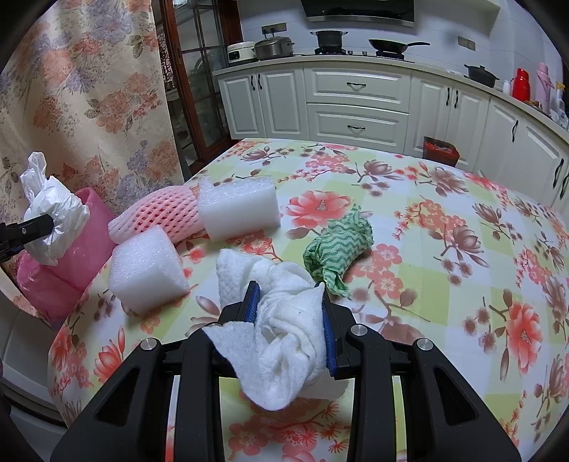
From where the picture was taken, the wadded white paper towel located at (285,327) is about 85mm away.
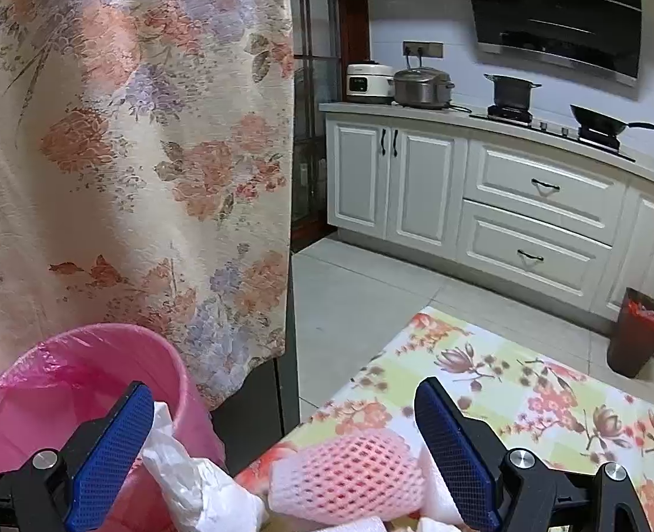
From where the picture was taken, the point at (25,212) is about 288mm away.
